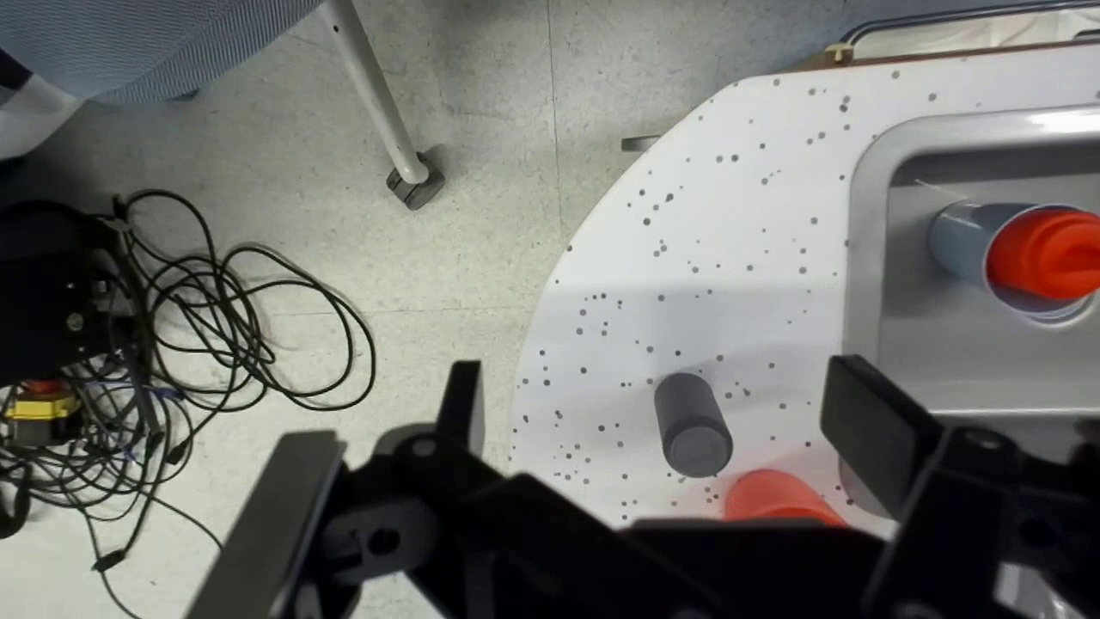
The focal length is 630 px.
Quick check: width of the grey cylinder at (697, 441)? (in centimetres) Roughly 2.5 centimetres
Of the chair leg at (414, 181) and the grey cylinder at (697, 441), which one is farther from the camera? The chair leg
